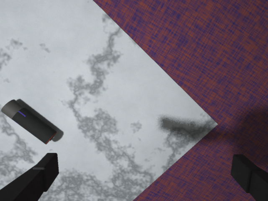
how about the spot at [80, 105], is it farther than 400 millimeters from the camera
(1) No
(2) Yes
1

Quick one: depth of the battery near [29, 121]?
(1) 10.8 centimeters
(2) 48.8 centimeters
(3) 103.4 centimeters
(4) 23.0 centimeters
4

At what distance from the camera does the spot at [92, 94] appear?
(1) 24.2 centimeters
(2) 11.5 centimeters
1

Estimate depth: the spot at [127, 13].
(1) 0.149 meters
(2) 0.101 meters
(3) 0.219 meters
3

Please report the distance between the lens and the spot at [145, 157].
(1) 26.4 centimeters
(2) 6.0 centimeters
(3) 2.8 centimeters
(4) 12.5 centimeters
1

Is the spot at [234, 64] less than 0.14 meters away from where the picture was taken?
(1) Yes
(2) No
2

